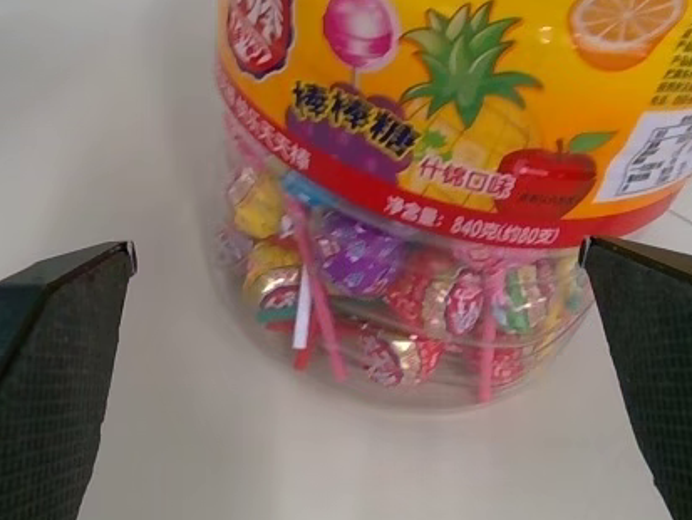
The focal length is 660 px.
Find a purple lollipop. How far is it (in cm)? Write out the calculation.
Location: (359, 254)
Opposite edges: (316, 243), (396, 278)
Apparent span = √((396 − 316)² + (278 − 243)²) = 87 px
True span ≈ 2.0 cm
Depth = focal length × true span ÷ apparent span = 660 × 2.0 ÷ 87 = 15.2 cm
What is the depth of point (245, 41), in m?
0.137
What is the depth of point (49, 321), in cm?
7.1
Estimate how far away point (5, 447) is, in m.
0.062
